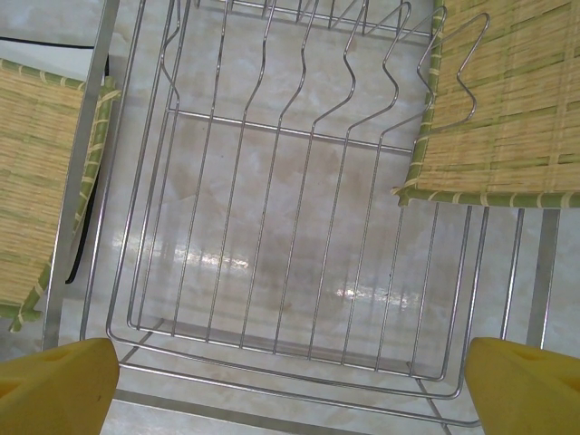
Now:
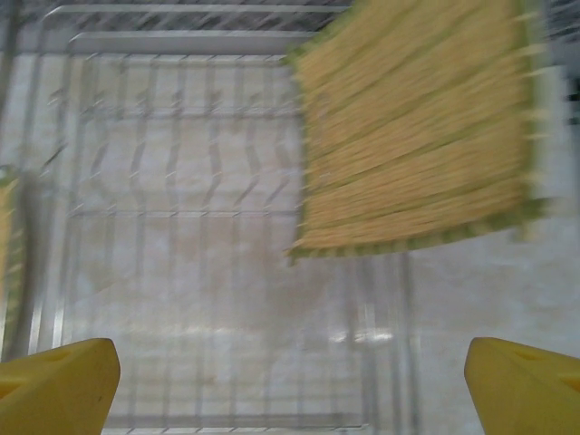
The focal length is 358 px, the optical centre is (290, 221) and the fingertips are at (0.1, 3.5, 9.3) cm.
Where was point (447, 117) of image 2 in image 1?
out of view
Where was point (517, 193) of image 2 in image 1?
out of view
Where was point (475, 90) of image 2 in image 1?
out of view
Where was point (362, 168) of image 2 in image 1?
[515, 109]
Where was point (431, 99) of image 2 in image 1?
out of view
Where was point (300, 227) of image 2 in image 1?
[415, 166]
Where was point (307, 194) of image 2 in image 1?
[427, 132]
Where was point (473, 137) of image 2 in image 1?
out of view
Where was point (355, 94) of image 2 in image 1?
[524, 21]
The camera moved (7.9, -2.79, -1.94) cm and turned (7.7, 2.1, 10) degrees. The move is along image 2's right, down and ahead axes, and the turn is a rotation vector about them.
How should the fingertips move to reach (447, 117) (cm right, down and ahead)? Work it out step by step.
Match in image 1: out of view, so can't triangulate
Depth by eye ≈ 21.5 cm
Right of the camera = (x - centre x) * depth / focal length = (447 - 290) * 21.5 / 358 = 9.4 cm
Down from the camera = (y - centre y) * depth / focal length = (117 - 221) * 21.5 / 358 = -6.2 cm
From the fingertips = (right, down, depth) - fingertips = (9.4, -6.2, 21.5) - (0.1, 3.5, 9.3) = (9.3, -9.7, 12.2) cm
Between the fingers? no
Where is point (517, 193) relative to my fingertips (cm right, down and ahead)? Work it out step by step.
Match in image 1: out of view, so can't triangulate
Depth by eye ≈ 16.2 cm
Right of the camera = (x - centre x) * depth / focal length = (517 - 290) * 16.2 / 358 = 10.3 cm
Down from the camera = (y - centre y) * depth / focal length = (193 - 221) * 16.2 / 358 = -1.3 cm
From the fingertips = (right, down, depth) - fingertips = (10.3, -1.3, 16.2) - (0.1, 3.5, 9.3) = (10.2, -4.8, 6.9) cm
Between the fingers? no
